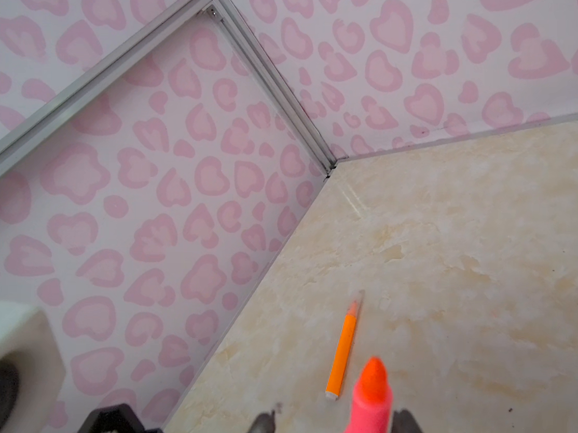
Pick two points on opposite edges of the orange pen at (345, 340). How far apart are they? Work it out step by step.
True size ≈ 12.9 cm
Opposite edges: (331, 399), (356, 295)
Size in the image = √((356 - 331)² + (399 - 295)²) = 107 px
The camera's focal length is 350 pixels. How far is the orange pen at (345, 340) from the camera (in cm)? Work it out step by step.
Distance = focal length × true size / size in the image = 350 × 12.9 / 107 = 42.2 cm
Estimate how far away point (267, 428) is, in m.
0.08
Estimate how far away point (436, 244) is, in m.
0.46
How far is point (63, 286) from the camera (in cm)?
53.2
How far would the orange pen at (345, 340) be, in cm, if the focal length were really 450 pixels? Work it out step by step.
Distance = focal length × true size / size in the image = 450 × 12.9 / 107 = 54.3 cm
